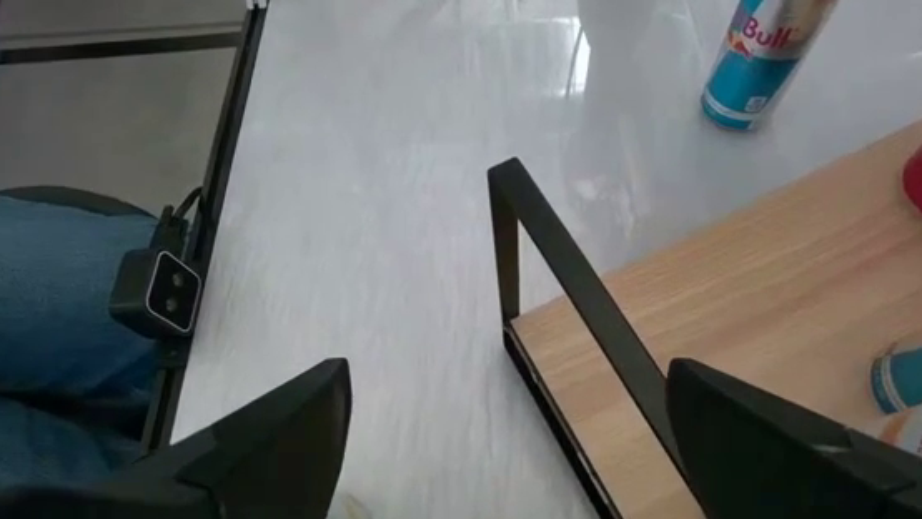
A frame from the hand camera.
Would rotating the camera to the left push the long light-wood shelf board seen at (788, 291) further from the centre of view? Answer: Yes
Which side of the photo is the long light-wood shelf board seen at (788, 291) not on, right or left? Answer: Left
